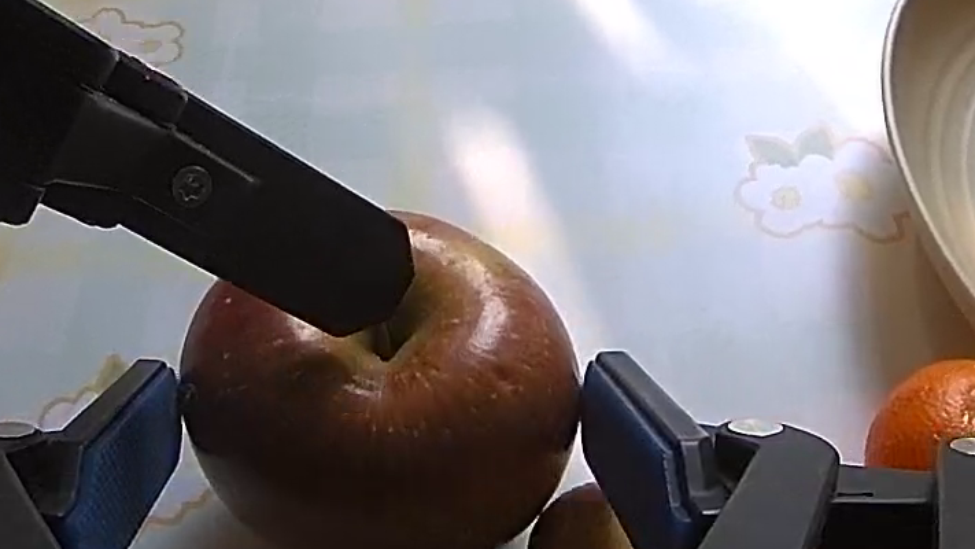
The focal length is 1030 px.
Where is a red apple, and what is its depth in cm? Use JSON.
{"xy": [410, 444], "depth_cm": 12.3}
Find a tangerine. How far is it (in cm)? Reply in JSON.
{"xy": [951, 400], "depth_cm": 15.7}
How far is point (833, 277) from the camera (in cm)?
21.3
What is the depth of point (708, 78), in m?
0.263
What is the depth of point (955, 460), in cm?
8.3
